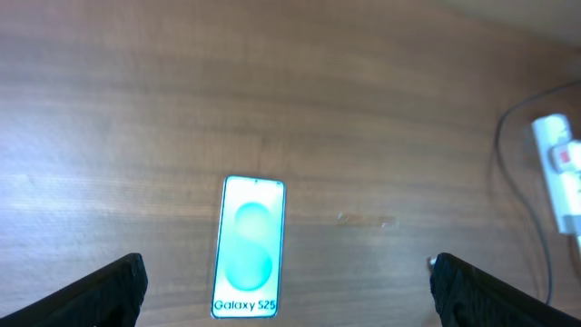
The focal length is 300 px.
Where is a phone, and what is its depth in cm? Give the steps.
Position in the image: (249, 251)
Edge pixels: (217, 246), (282, 252)
Apparent span = √((282 − 217)² + (252 − 246)²) = 65 px
Actual span ≈ 7.2 cm
Distance = focal length × actual span / apparent span = 300 × 7.2 / 65 = 33.2 cm
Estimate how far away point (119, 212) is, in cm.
29.2
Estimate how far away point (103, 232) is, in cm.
28.3
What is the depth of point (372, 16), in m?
0.463
